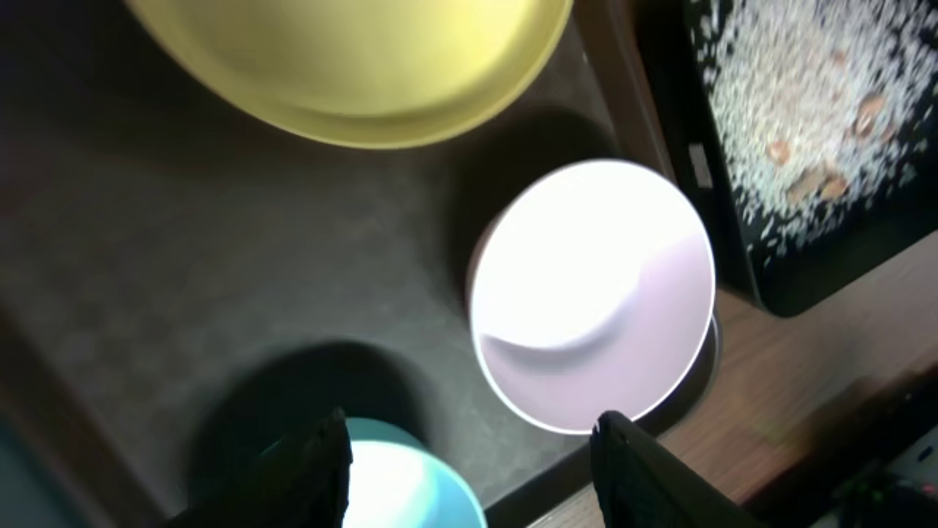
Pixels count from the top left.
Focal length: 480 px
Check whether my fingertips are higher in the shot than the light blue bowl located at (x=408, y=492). Yes.
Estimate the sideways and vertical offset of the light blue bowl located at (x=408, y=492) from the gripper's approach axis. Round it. 3 cm left, 13 cm down.
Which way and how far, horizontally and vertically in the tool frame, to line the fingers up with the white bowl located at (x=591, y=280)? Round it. 6 cm right, 4 cm down.
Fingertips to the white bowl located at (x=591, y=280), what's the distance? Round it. 17 cm.
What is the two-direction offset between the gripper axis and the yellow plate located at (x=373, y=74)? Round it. 4 cm left, 6 cm up.
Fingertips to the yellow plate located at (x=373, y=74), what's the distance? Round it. 17 cm.
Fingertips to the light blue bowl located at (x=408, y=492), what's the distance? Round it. 16 cm.
